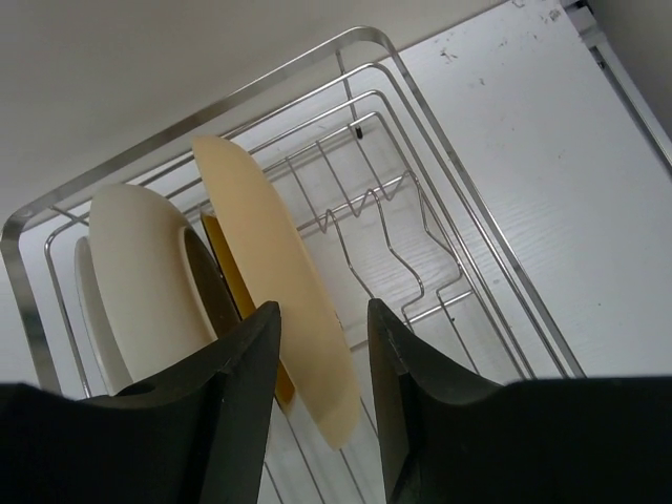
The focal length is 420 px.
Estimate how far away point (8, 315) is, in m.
0.40
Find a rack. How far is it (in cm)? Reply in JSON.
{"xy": [355, 152], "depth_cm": 37.4}
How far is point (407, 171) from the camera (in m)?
0.36
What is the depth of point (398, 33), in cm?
36.2
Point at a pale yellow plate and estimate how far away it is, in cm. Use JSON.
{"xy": [278, 272], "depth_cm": 16.8}
